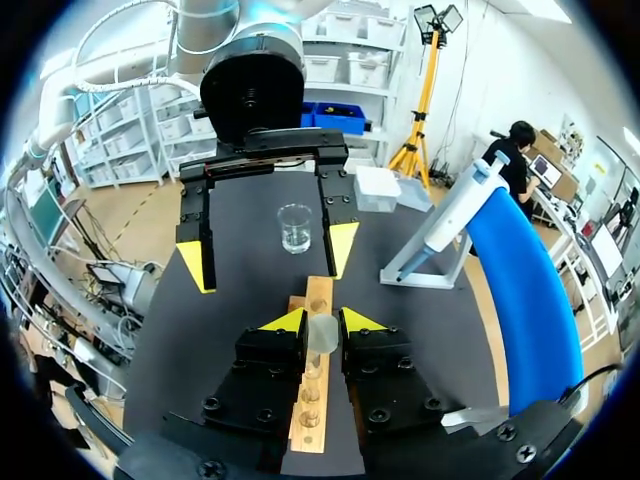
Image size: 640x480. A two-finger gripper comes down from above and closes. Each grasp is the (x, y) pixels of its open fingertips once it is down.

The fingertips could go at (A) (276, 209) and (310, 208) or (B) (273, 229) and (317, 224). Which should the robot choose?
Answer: B

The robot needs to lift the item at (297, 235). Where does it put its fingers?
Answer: [[274, 229], [316, 226]]

